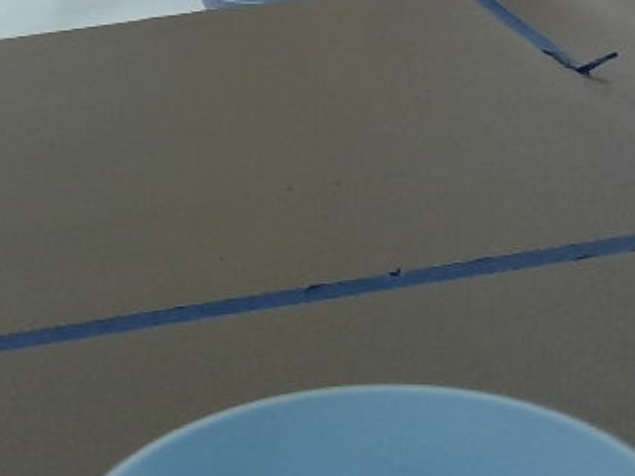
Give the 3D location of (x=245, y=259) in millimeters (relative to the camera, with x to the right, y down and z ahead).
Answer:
(-28, 8, 337)

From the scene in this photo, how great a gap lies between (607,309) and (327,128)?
19.1 centimetres

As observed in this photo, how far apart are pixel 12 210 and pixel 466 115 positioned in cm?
21.9

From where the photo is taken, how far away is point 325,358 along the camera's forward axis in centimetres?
27.9

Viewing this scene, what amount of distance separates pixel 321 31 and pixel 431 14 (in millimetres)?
76

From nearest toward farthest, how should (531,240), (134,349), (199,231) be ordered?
(134,349) → (531,240) → (199,231)

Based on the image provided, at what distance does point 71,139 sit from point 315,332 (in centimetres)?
22.7

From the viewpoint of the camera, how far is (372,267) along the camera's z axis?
1.059ft

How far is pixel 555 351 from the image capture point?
27.3cm

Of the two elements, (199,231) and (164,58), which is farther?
(164,58)

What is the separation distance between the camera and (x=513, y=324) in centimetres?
28.6

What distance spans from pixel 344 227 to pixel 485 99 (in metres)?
0.141

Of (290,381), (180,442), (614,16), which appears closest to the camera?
(180,442)

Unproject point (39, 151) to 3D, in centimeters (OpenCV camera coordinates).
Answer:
(-14.3, -4.4, 44.9)

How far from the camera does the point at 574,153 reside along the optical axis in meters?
0.386

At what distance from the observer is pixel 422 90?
0.469 m

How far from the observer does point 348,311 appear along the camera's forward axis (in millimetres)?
301

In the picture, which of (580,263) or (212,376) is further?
(580,263)

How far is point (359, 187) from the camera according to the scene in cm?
37.9

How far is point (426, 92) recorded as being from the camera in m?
0.466

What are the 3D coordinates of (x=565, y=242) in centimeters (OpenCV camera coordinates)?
(9.0, 0.2, 32.4)

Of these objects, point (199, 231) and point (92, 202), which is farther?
point (92, 202)

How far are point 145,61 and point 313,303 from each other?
30.8 cm
